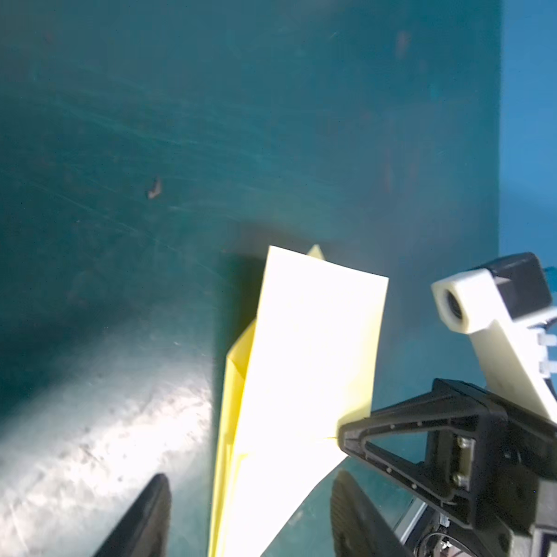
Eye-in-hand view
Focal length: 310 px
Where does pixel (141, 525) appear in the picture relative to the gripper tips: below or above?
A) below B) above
A
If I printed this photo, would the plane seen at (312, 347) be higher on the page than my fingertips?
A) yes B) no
A
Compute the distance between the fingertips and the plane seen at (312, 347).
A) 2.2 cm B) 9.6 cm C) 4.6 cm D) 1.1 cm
B
